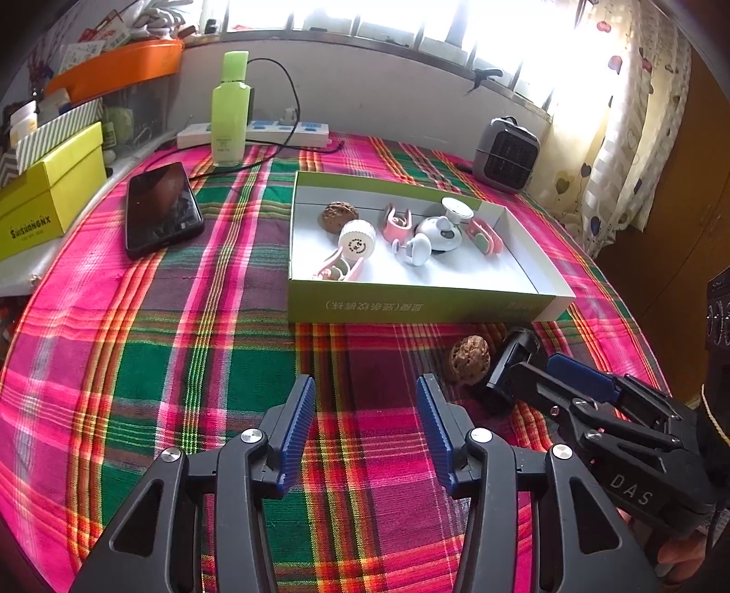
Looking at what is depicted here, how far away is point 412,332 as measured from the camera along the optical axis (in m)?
0.182

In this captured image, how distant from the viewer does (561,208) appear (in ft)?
2.087

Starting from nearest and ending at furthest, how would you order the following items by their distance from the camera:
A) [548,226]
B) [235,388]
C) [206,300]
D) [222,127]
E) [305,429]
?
[305,429] → [235,388] → [206,300] → [222,127] → [548,226]

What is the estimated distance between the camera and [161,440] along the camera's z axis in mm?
102

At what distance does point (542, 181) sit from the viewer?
624 millimetres

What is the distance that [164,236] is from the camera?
180 mm

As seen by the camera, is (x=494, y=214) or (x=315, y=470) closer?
(x=315, y=470)

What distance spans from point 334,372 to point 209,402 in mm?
70

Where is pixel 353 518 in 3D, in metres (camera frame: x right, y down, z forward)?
(-0.005, 0.095, 0.103)

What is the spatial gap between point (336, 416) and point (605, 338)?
0.309m

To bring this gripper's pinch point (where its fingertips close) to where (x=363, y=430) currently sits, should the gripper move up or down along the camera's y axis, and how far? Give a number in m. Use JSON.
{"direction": "down", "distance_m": 0.026}

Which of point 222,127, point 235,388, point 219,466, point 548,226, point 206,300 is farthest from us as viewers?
point 548,226

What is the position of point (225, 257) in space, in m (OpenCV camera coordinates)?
(-0.103, -0.039, 0.187)

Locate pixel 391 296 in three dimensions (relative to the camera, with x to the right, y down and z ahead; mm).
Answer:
(15, -8, 159)

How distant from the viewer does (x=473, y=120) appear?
1.778ft

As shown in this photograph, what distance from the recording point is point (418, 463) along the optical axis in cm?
12.7

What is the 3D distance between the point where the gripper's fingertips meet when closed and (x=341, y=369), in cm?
2.7

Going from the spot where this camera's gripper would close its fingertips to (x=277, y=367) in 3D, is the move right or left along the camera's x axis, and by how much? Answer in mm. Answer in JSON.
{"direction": "left", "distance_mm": 47}

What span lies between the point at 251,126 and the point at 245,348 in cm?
40.0

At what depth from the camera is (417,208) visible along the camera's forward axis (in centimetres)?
27.6

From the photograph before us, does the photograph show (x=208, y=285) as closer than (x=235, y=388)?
No

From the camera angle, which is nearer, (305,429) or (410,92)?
(305,429)

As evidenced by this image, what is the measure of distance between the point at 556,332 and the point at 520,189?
35.9 centimetres

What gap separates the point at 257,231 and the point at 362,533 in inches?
8.80

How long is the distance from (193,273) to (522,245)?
31.3cm

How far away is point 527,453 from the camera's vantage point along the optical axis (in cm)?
6.9

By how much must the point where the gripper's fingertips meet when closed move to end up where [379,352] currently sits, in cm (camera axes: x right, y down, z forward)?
(0.9, -1.0, 3.6)
